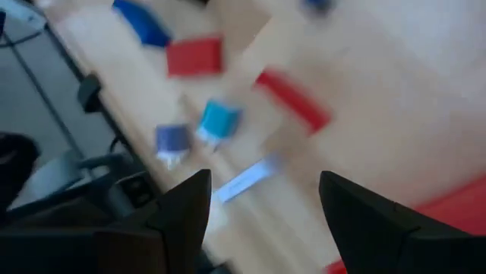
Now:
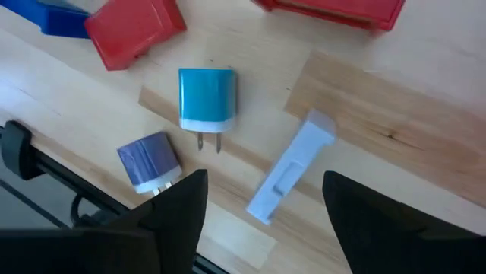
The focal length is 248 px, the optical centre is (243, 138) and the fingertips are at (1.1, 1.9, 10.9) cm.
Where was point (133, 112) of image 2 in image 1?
[172, 105]
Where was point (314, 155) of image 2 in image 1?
[256, 180]
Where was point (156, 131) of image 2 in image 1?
[182, 122]
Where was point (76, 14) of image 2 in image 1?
[163, 35]
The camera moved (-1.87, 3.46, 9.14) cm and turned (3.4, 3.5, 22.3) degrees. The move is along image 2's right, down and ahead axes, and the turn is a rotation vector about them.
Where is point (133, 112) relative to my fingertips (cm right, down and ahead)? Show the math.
In image 1: (172, 105)
Lens distortion: small
Without the rotation = (172, 105) rotated by (-3.4, -3.5, -22.3) degrees = (151, 152)
Parallax in y = 152 - 112 = 40 px
Pixels from centre = 152 - 138 = 14 px
Depth = (focal length · move down - pixels from centre · move ahead) / parallax = (248 · 3.46 - 14 · 9.14) / 40 = (858.08 - 127.96) / 40 = 730.12 / 40 = 18.3 cm
Right of the camera = (x - centre x) · depth / focal length = (133 - 243) · 18.3 / 248 = -8.1 cm
Down from the camera = (y - centre y) · depth / focal length = (112 - 138) · 18.3 / 248 = -1.9 cm
Offset = (right, down, depth) - fingertips = (-8.1, -1.9, 18.3) - (1.1, 1.9, 10.9) = (-9.2, -3.8, 7.4) cm
Between the fingers? no
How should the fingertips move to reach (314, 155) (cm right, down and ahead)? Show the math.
In image 1: (256, 180)
Lens distortion: small
Without the rotation = (256, 180) rotated by (-3.4, -3.5, -22.3) degrees = (259, 190)
Parallax in x = 259 - 314 = -55 px
Pixels from centre = 259 - 243 = 16 px
Depth = (focal length · move right - pixels from centre · move ahead) / parallax = (248 · (-1.87) - 16 · 9.14) / (-55) = (-463.76 - 146.24) / (-55) = -610 / (-55) = 11.1 cm
Right of the camera = (x - centre x) · depth / focal length = (314 - 243) · 11.1 / 248 = 3.2 cm
Down from the camera = (y - centre y) · depth / focal length = (155 - 138) · 11.1 / 248 = 0.8 cm
Offset = (right, down, depth) - fingertips = (3.2, 0.8, 11.1) - (1.1, 1.9, 10.9) = (2.1, -1.1, 0.2) cm
Between the fingers? maybe
